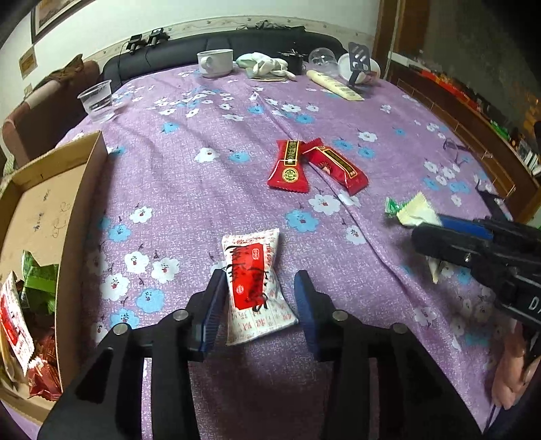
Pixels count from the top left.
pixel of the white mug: (216, 63)
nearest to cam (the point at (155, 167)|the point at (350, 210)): The point at (350, 210).
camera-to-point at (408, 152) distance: 9 inches.
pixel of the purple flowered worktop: (189, 190)
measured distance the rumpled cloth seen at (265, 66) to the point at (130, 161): 14 inches.
